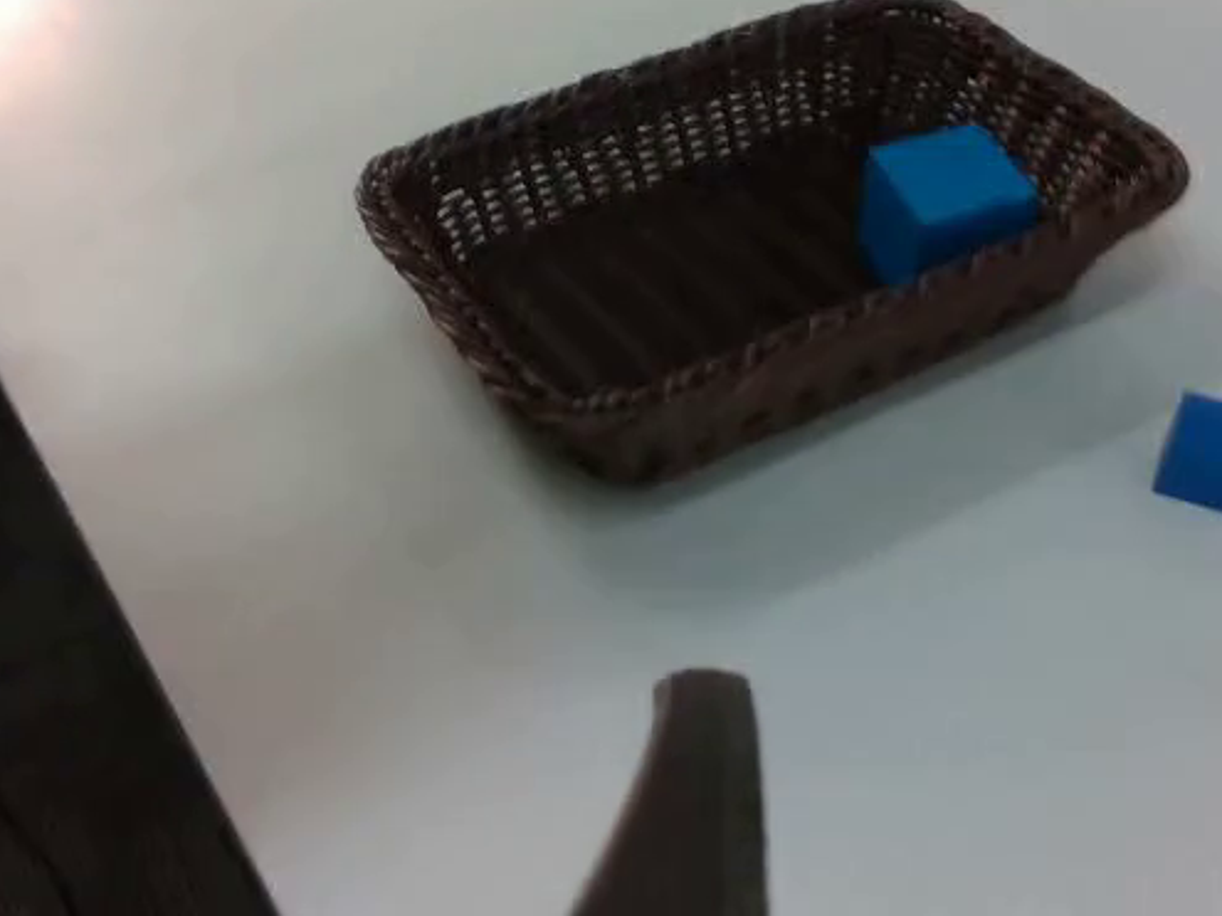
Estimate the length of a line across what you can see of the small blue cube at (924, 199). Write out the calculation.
Real span: about 6.6 cm
Edges: (859, 229), (1012, 160)
Apparent span = sqrt((1012 - 859)^2 + (229 - 160)^2) = 168 px
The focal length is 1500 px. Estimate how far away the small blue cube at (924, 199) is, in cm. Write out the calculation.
Distance from the camera = focal length * real span / apparent span = 1500 * 6.6 / 168 = 58.9 cm
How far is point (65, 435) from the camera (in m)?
0.583
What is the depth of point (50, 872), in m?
1.275
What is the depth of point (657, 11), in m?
0.811
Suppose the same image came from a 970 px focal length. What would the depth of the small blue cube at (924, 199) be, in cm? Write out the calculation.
Distance from the camera = focal length * real span / apparent span = 970 * 6.6 / 168 = 38.1 cm
